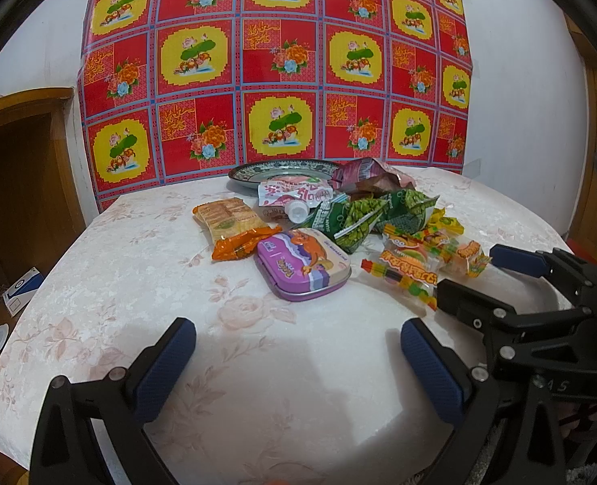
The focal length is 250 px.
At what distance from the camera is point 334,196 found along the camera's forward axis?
0.728ft

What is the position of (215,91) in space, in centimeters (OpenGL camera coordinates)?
(-13.6, 25.2, -33.8)

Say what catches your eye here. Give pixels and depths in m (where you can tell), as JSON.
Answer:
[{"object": "cap", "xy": [297, 212], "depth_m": 0.184}, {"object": "orange cracker pack", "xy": [231, 227], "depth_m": 0.170}, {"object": "purple tin", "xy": [303, 264], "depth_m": 0.141}, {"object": "patterned plate", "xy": [283, 171]}]

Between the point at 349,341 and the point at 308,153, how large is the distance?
39.1 centimetres

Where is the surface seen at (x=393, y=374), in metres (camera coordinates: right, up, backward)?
(0.042, -0.058, -0.093)

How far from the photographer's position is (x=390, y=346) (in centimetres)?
10.7

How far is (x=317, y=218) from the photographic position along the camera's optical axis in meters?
0.180

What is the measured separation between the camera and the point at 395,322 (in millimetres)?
120

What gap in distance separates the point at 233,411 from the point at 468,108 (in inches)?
29.66

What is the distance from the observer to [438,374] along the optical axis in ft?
0.223

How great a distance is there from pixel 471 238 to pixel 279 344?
0.691ft

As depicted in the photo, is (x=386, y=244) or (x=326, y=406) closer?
(x=326, y=406)

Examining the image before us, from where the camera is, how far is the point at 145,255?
17.7 cm

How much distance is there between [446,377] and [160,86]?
47.7cm

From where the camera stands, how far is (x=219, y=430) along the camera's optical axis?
7.0cm

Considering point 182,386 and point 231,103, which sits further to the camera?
point 231,103

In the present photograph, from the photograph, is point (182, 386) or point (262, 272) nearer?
point (182, 386)

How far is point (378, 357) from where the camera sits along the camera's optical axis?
101mm
